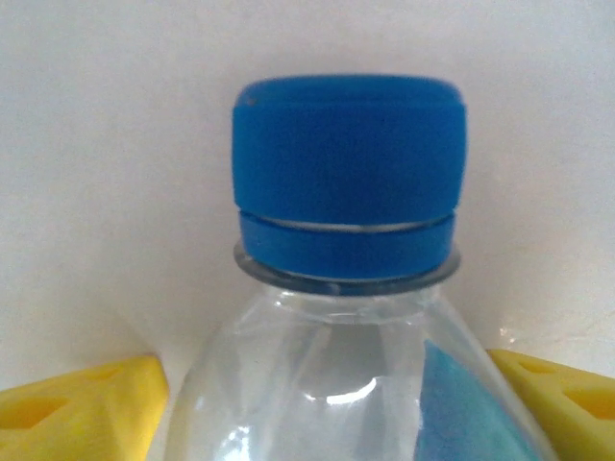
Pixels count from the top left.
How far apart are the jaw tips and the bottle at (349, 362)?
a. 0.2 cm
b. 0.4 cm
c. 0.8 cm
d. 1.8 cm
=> d. 1.8 cm
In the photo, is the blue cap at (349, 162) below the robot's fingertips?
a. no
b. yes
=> a. no
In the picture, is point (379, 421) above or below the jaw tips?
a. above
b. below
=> b. below
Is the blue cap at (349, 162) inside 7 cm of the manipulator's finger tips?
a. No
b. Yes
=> b. Yes
